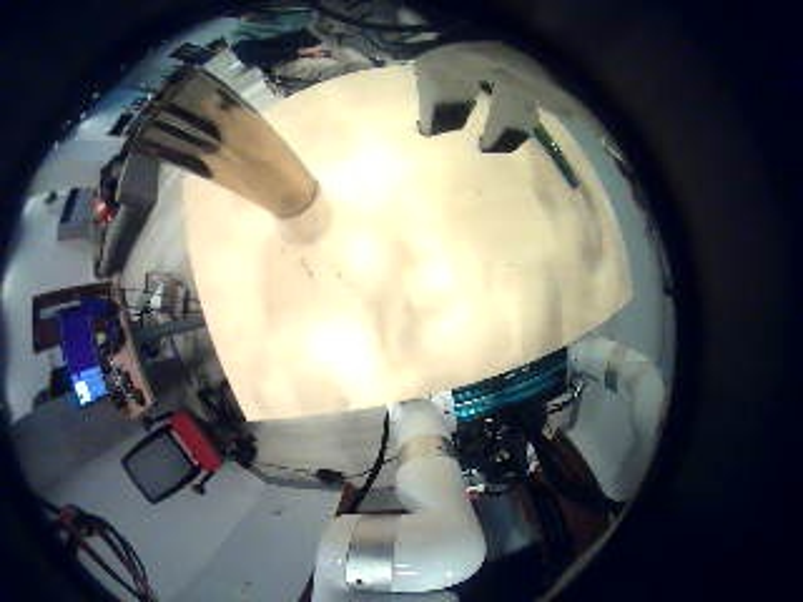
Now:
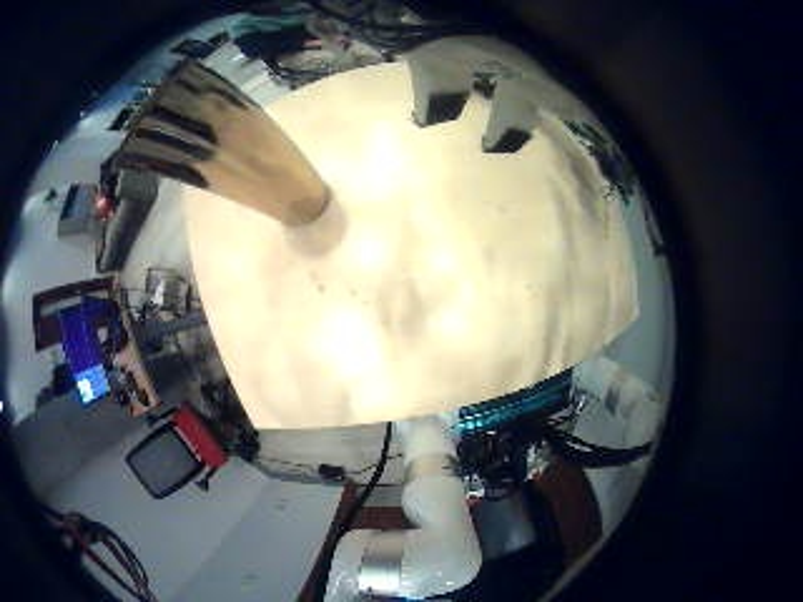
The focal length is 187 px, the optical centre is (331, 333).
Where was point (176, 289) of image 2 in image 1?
[174, 292]
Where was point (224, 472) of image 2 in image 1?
[221, 477]
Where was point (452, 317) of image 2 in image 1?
[442, 301]
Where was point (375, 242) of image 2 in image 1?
[364, 233]
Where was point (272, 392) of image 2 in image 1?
[267, 384]
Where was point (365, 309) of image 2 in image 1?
[356, 297]
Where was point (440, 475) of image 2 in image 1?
[435, 455]
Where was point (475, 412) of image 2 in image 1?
[471, 397]
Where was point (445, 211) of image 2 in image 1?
[430, 203]
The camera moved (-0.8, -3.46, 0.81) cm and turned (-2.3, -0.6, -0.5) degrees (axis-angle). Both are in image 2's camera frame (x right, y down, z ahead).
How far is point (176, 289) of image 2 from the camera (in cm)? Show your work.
In image 1: (174, 292)
Lens distortion: too large to triangulate
Depth: about 131.8 cm
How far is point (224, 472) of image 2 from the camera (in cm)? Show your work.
In image 1: (221, 477)
Lens distortion: too large to triangulate
Depth: about 144.0 cm
